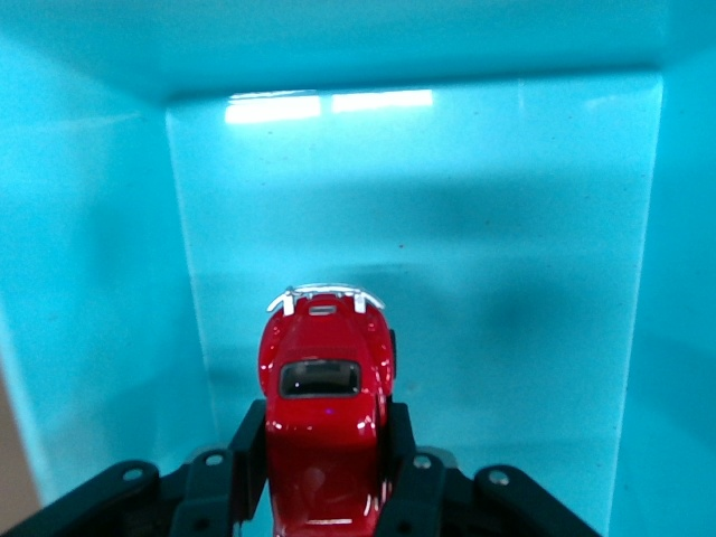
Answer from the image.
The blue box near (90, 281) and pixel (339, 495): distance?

115 mm

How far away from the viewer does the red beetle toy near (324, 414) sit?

125 mm

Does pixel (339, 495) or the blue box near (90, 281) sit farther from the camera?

the blue box near (90, 281)

